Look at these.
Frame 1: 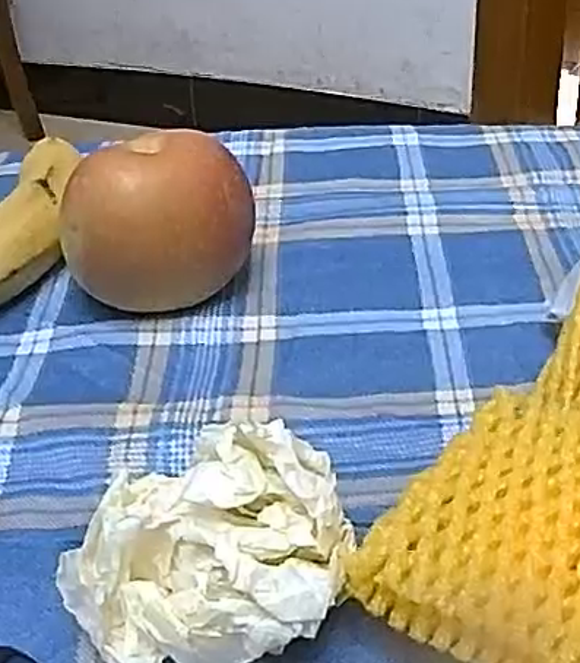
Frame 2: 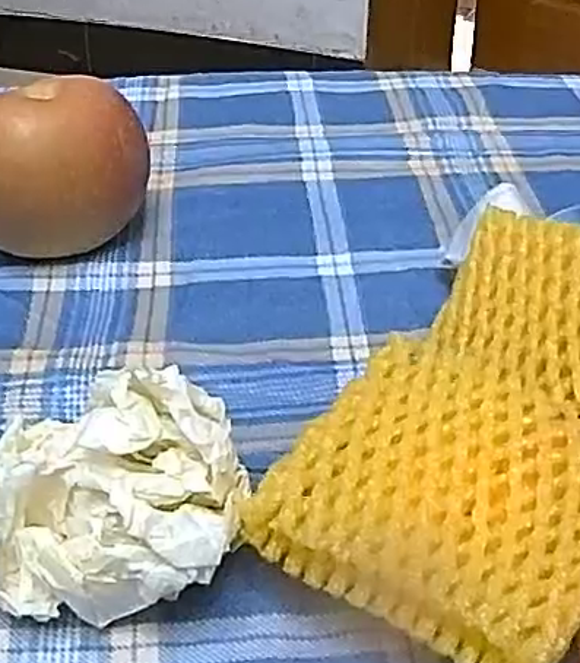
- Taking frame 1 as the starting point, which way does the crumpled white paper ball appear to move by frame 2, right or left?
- Left
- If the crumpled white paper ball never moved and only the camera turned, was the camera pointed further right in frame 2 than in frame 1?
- Yes
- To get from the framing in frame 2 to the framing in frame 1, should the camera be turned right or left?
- Left
